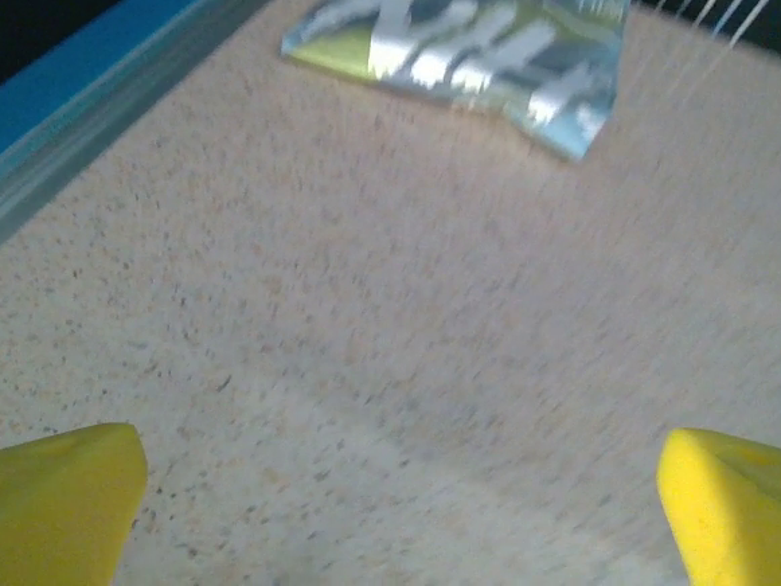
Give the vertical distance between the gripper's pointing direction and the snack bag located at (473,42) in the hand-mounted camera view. Up 46 mm.
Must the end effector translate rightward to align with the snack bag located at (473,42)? Yes.
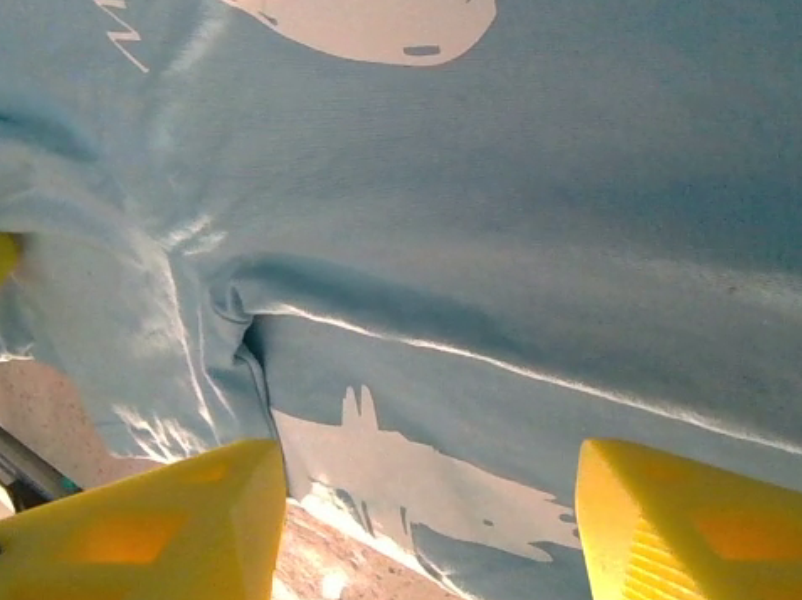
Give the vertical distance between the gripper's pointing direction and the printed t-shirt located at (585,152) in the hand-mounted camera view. Up 28 mm.
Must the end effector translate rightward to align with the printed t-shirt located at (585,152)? Yes.
